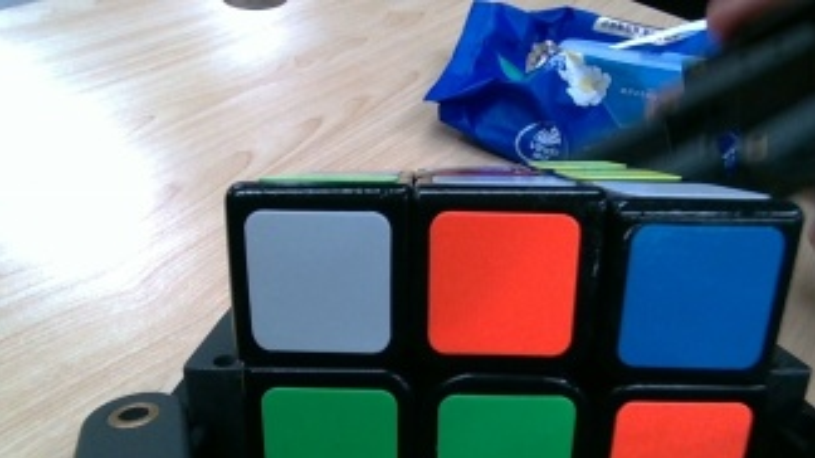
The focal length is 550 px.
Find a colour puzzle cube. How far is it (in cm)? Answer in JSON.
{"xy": [509, 320], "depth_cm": 6.8}
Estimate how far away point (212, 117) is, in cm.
30.4
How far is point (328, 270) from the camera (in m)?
0.068
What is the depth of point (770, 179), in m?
0.136
